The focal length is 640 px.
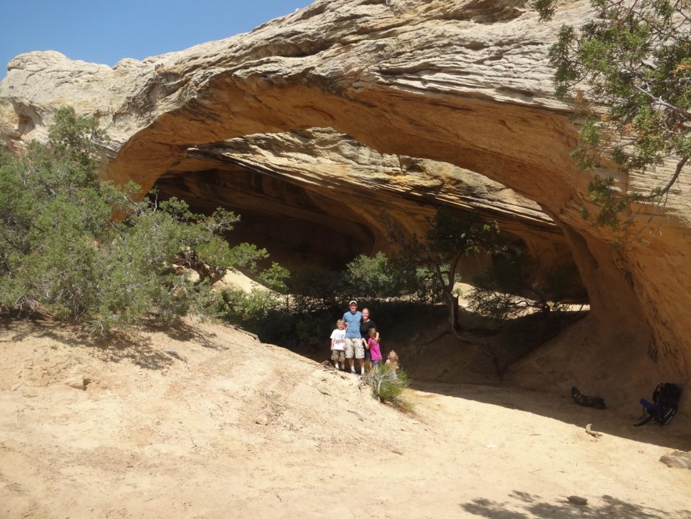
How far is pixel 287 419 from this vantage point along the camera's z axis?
23.4 feet

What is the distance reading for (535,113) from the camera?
8586mm

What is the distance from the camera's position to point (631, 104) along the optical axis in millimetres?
6270

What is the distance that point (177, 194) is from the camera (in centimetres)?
2205

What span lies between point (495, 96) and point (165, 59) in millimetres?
9506

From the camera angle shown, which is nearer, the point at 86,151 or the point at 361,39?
the point at 361,39

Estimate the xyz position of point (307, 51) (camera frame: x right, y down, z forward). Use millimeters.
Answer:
(-664, -3613, 11148)

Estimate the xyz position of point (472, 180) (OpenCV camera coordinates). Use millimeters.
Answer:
(2952, -1834, 14938)

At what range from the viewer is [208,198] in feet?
71.2

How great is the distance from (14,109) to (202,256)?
9.71 meters

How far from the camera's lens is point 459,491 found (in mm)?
6082

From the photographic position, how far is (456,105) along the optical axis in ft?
30.5

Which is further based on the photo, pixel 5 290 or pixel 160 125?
pixel 160 125

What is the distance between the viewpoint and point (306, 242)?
2408cm

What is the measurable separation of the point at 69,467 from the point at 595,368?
31.2 ft

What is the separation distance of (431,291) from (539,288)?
281 centimetres

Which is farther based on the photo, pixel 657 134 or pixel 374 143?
pixel 374 143

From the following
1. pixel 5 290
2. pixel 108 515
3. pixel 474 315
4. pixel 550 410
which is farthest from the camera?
pixel 474 315

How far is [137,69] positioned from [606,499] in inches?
592

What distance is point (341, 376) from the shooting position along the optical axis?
8.82 m

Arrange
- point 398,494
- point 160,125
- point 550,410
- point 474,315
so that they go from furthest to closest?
point 474,315
point 160,125
point 550,410
point 398,494

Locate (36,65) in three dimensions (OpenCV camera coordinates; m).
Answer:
(-8.84, -5.54, 18.30)

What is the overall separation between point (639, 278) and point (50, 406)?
8.06 m
